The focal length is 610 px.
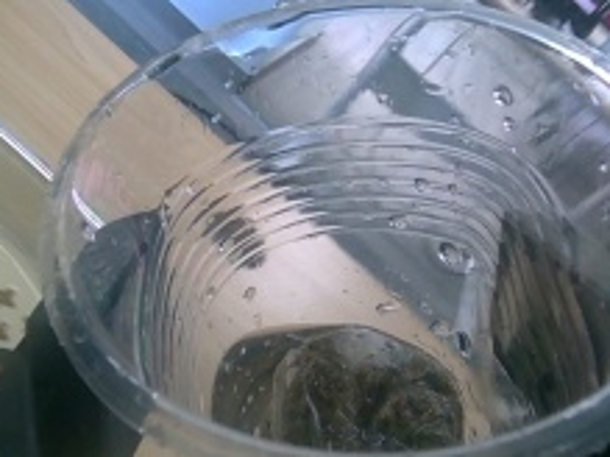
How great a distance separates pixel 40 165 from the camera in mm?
182

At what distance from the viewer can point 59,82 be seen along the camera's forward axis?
40.5cm

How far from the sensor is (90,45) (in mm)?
455

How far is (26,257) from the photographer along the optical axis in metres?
0.182

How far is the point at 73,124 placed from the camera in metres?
0.390

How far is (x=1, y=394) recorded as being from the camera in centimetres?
6.3
